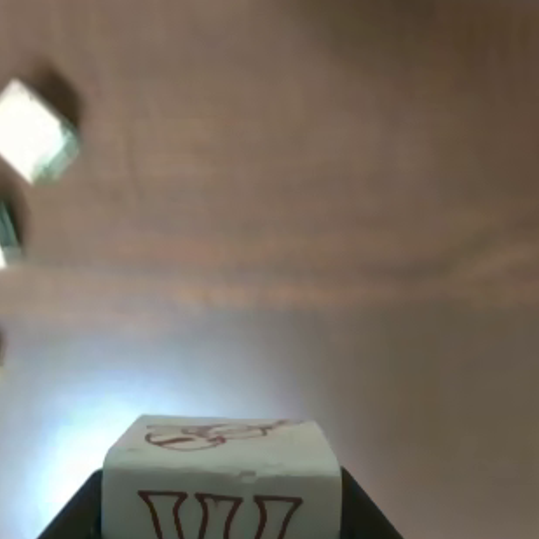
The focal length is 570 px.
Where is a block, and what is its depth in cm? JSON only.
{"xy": [220, 522], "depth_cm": 7.9}
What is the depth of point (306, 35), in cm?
29.2
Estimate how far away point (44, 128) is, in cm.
27.3
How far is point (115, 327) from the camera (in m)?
0.318
